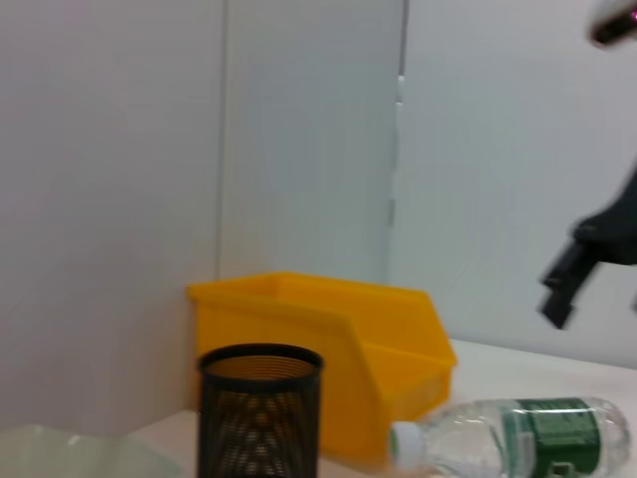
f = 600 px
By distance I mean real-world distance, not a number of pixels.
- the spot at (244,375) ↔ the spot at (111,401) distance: 15.0 cm.
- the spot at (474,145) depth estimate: 86.1 cm.
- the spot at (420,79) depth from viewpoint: 89.5 cm.
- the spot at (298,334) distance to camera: 49.4 cm.
